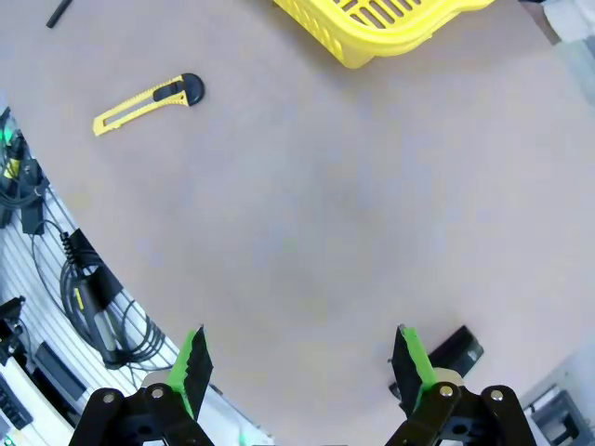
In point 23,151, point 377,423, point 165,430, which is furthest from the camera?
point 23,151

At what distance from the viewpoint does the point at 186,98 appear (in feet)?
1.040

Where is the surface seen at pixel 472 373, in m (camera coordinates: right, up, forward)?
(0.223, -0.182, 0.361)

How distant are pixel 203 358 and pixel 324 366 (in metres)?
0.276

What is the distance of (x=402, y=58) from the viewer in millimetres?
300

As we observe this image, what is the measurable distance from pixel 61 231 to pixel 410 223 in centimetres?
59.5

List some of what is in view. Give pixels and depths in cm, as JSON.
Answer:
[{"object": "stapler", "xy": [457, 348], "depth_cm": 32.9}]

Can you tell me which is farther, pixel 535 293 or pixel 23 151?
pixel 23 151

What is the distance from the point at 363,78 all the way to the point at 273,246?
0.196 m

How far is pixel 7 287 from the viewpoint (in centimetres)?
57.4

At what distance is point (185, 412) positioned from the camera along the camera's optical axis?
0.085 m

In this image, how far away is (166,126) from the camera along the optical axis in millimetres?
335

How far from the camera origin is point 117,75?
0.328 metres

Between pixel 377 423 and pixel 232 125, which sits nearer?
pixel 232 125

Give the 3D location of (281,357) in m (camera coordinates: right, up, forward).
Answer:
(-0.019, -0.147, 0.375)

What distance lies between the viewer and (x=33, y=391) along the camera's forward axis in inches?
21.43

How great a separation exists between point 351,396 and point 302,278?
16.8cm

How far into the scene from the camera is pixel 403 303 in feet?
1.149
